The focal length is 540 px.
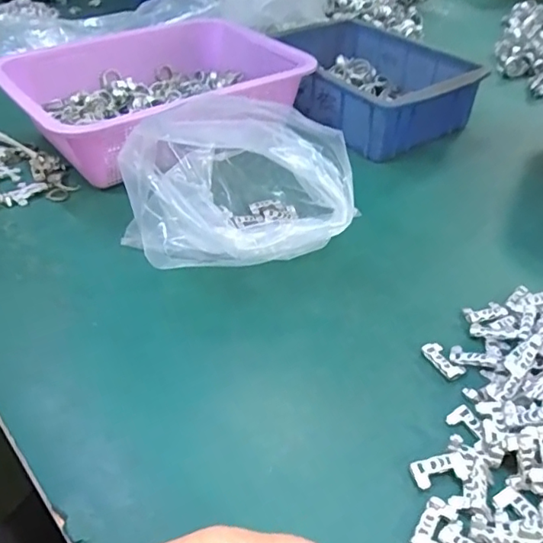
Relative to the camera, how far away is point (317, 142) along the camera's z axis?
0.403 metres

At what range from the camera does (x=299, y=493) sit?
0.297m

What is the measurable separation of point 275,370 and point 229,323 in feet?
0.173

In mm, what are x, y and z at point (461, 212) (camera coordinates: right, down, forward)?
(186, -58, 522)

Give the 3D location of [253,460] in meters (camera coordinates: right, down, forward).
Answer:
(-0.011, 0.111, 0.315)

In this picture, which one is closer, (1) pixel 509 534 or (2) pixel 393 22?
(1) pixel 509 534

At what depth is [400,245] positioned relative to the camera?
478mm

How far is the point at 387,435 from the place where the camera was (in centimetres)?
32.8

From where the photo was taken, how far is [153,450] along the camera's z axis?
323 millimetres

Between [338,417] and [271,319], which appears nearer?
[338,417]

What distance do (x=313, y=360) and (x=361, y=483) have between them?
93 mm

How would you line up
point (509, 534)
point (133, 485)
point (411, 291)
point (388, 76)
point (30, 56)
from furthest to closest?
point (388, 76)
point (30, 56)
point (411, 291)
point (133, 485)
point (509, 534)

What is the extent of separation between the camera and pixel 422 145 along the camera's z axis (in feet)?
2.007

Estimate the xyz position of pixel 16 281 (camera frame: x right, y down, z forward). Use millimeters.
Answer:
(-204, 8, 428)

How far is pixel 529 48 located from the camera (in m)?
0.790

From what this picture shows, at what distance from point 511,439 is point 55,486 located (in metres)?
0.257

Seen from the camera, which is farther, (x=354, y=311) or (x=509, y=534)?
(x=354, y=311)

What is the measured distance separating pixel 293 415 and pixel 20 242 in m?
0.288

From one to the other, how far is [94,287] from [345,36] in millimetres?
537

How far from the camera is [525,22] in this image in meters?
0.888

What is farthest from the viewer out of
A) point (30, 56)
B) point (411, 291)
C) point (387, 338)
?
point (30, 56)

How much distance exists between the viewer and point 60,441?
0.322 meters

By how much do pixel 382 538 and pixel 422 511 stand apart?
0.090 ft
